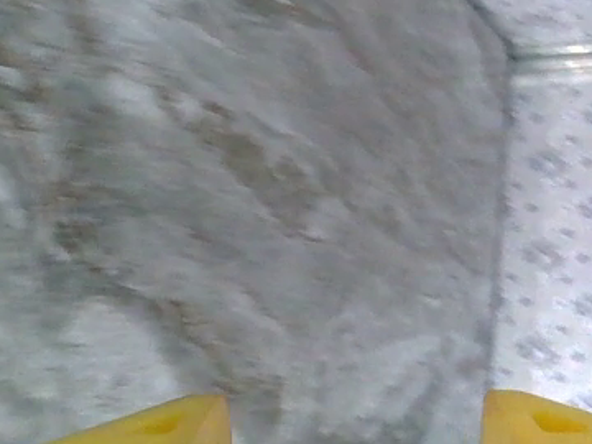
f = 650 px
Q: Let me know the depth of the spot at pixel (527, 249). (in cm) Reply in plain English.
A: The camera is 79.1cm from the spot at pixel (527, 249).
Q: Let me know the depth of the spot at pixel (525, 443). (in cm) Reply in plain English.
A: The camera is 7.2cm from the spot at pixel (525, 443).
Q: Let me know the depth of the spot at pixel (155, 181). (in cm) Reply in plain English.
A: The camera is 31.2cm from the spot at pixel (155, 181).
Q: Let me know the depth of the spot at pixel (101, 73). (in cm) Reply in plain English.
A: The camera is 28.3cm from the spot at pixel (101, 73).
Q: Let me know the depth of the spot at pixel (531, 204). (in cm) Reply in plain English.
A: The camera is 79.3cm from the spot at pixel (531, 204).
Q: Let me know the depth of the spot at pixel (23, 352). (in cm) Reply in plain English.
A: The camera is 26.3cm from the spot at pixel (23, 352).
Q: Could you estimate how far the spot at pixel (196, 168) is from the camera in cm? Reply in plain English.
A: Maybe 33.3cm.
